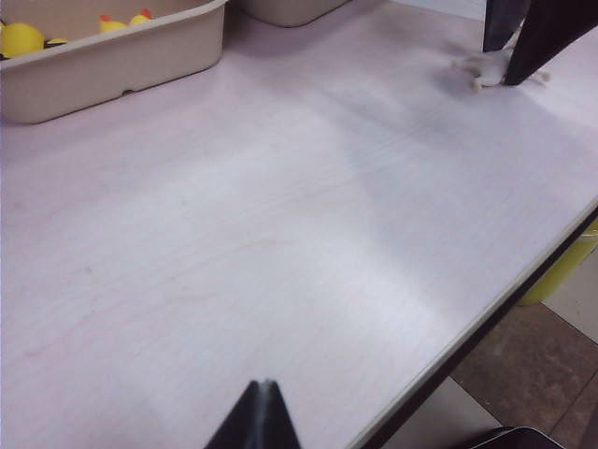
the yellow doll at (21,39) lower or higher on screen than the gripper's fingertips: higher
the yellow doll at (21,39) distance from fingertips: 28.9 centimetres
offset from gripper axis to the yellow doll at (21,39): left: 17.4 centimetres / up: 5.2 centimetres
